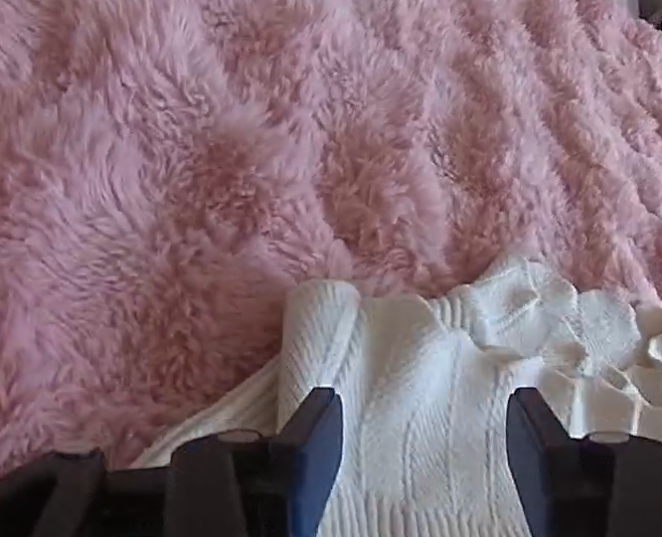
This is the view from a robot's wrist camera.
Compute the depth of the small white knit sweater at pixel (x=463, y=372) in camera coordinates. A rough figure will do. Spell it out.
Twenty-seven centimetres

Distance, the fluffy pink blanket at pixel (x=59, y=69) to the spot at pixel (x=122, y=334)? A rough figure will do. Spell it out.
Ten centimetres

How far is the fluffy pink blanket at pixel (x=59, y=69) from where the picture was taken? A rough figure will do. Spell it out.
Twenty-four centimetres

